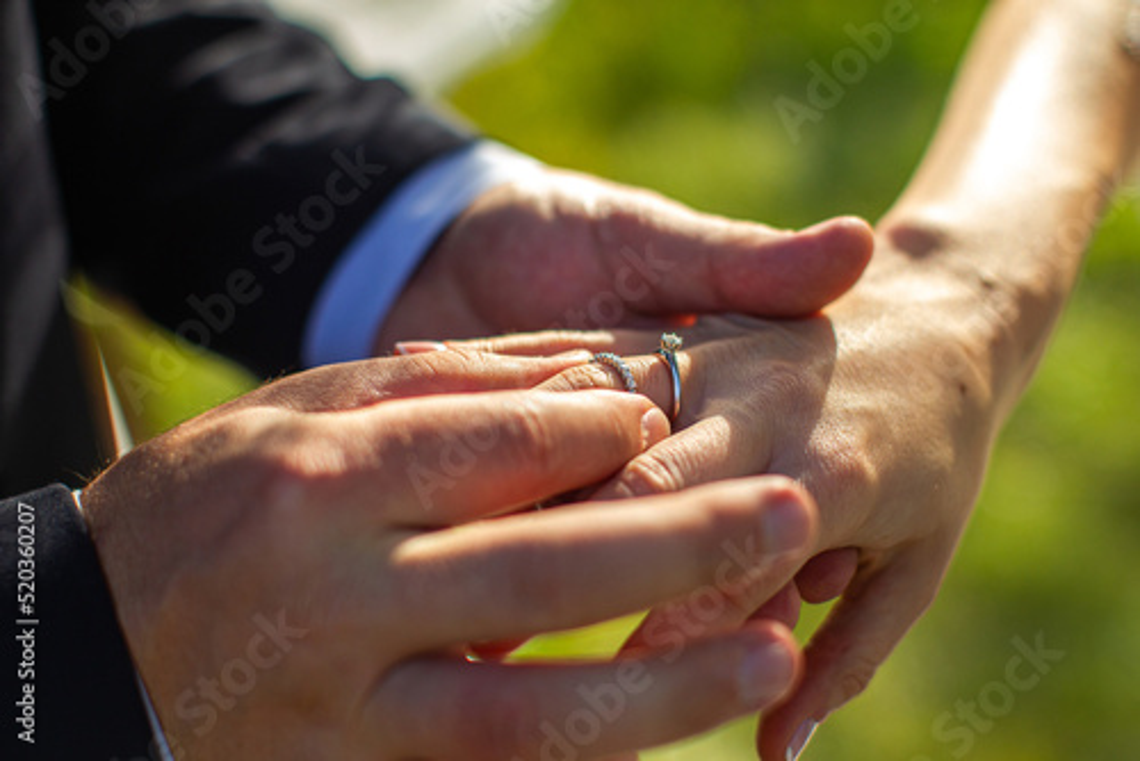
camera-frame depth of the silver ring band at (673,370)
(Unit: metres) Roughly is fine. ~0.34 metres
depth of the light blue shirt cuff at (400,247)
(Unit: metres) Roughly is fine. ~0.39 metres
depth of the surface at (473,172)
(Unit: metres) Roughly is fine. ~0.39 metres
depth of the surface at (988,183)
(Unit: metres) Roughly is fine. ~0.39 metres
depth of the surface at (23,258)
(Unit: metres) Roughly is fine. ~0.37 metres
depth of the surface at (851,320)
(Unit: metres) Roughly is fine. ~0.36 metres
